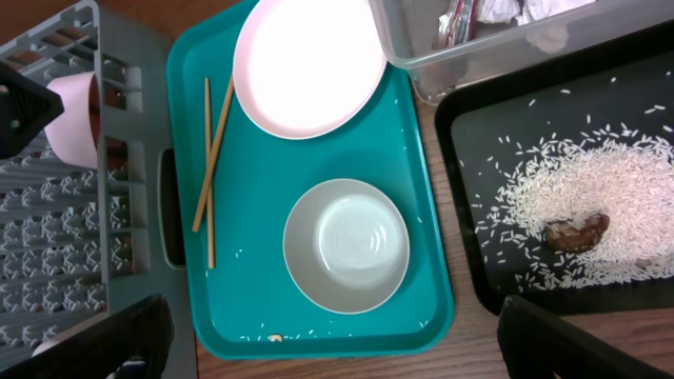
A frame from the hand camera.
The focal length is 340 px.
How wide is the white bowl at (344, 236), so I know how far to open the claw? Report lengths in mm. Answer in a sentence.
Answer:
The real width of the white bowl at (344, 236) is roughly 118 millimeters.
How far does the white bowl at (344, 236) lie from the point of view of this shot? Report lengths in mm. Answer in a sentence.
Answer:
The z-distance from the camera to the white bowl at (344, 236) is 347 millimeters.
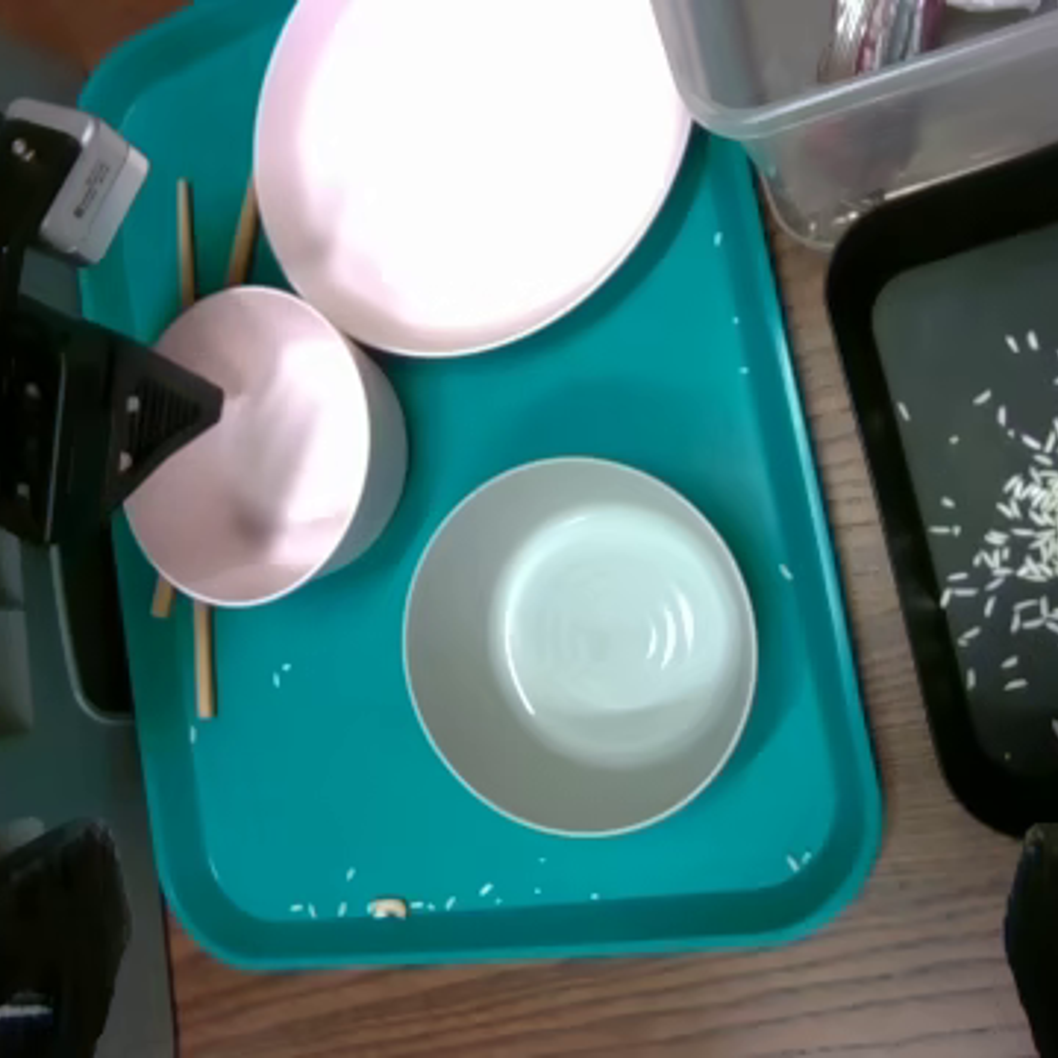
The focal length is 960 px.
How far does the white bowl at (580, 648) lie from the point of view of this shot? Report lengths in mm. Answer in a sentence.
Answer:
The z-distance from the camera to the white bowl at (580, 648) is 345 millimeters.
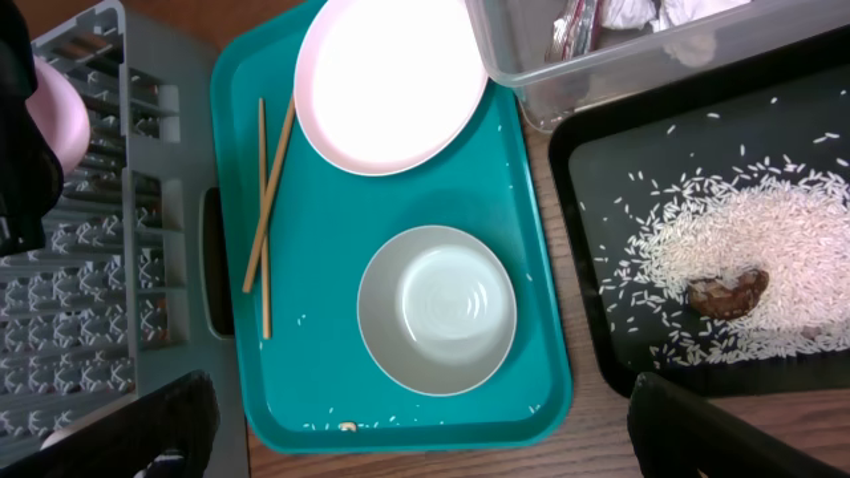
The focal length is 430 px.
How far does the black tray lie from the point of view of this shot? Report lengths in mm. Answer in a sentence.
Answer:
The z-distance from the camera to the black tray is 306 millimeters.
